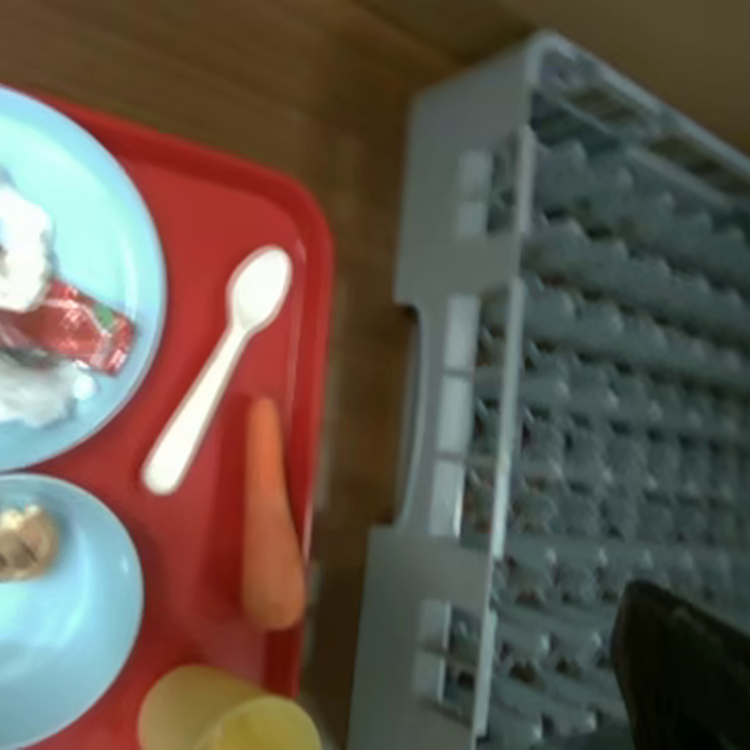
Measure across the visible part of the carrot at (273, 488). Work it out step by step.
Physical span ≈ 12.7 cm
Endpoints: (273, 403), (273, 628)
Apparent span = 628 - 403 = 225 px
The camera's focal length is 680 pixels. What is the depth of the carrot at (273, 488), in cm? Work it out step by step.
Depth = focal length × physical span / apparent span = 680 × 12.7 / 225 = 38.4 cm
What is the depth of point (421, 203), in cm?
46.4
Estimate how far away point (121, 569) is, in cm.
32.9
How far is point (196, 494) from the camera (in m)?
0.390
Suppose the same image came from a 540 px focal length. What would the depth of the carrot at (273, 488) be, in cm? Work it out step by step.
Depth = focal length × physical span / apparent span = 540 × 12.7 / 225 = 30.5 cm
